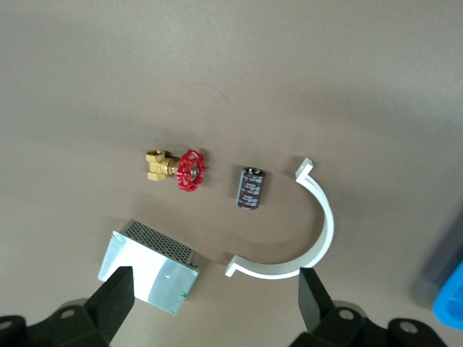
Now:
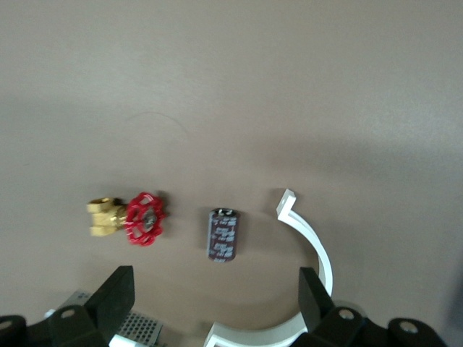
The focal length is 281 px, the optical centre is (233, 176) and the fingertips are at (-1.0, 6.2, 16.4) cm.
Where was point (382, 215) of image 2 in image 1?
[382, 185]
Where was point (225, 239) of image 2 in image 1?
[252, 193]
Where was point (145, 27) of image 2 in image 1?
[201, 8]
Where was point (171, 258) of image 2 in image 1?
[207, 202]
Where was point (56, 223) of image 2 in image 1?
[119, 166]
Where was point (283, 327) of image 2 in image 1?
[289, 263]
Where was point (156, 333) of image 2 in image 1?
[190, 258]
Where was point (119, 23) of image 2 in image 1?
[179, 3]
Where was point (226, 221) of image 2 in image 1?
[254, 179]
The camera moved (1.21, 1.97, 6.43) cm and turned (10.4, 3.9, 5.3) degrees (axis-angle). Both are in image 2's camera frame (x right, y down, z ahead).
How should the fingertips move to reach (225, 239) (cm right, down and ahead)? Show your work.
Same point in image 1: (252, 193)
Lens distortion: small
With the camera's turn undone = (252, 193) rotated by (-10.4, -3.9, -5.3) degrees = (237, 244)
Shift in x = 237 - 225 = 12 px
Pixels from centre = 237 - 233 = 4 px
Depth = (focal length × move right - pixels from centre × move ahead) / shift = (281 × 1.21 - 4 × 6.43) / 12 = (340.01 - 25.72) / 12 = 314.29 / 12 = 26.2 cm
Right of the camera = (x - centre x) × depth / focal length = (225 - 233) × 26.2 / 281 = -0.7 cm
Down from the camera = (y - centre y) × depth / focal length = (239 - 176) × 26.2 / 281 = 5.9 cm
Offset = (right, down, depth) - fingertips = (-0.7, 5.9, 26.2) - (-1.0, 6.2, 16.4) = (0.3, -0.3, 9.8) cm
If I closed now, would that point be between the fingertips? no
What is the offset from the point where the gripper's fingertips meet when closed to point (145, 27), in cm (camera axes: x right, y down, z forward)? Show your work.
Same point in image 1: (201, 8)
Lens distortion: small
With the camera's turn undone = (201, 8) rotated by (-10.4, -3.9, -5.3) degrees = (173, 74)
Shift in y = 74 - 27 = 47 px
Pixels from centre = 74 - 176 = -102 px
Depth = (focal length × move down - pixels from centre × move ahead) / shift = (281 × 1.97 - (-102) × 6.43) / 47 = (553.57 - (-655.86)) / 47 = 1209.43 / 47 = 25.7 cm
Right of the camera ≈ -8.1 cm
Down from the camera ≈ -13.8 cm
Offset = (right, down, depth) - fingertips = (-8.1, -13.8, 25.7) - (-1.0, 6.2, 16.4) = (-7.1, -20.0, 9.3) cm
If I closed now, would that point be between the fingertips? no
